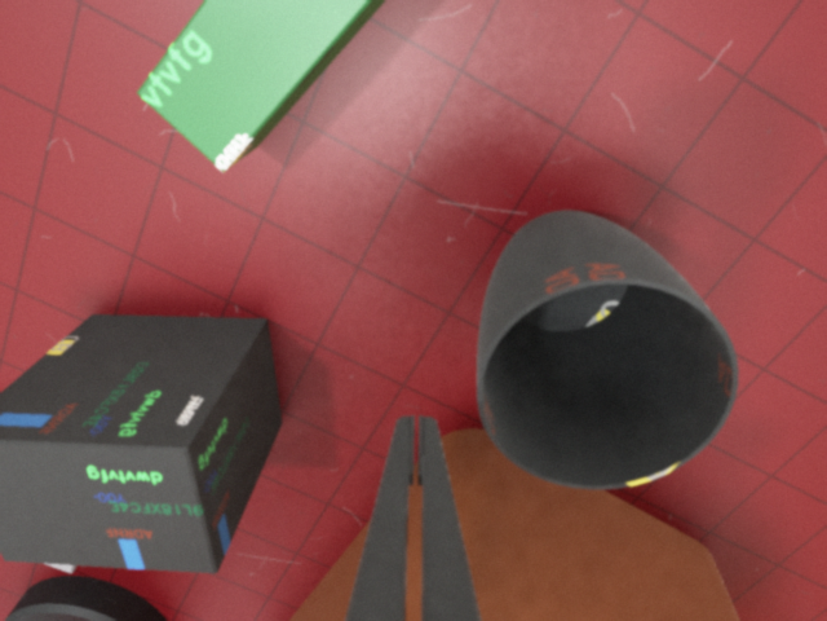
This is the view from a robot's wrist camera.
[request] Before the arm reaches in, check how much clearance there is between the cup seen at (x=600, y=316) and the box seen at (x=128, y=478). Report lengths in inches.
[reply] 3.3
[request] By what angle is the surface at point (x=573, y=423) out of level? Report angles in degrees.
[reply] 86
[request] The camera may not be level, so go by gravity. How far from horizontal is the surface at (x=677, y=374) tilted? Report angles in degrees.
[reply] 87
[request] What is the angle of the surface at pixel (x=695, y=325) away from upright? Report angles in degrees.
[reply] 3
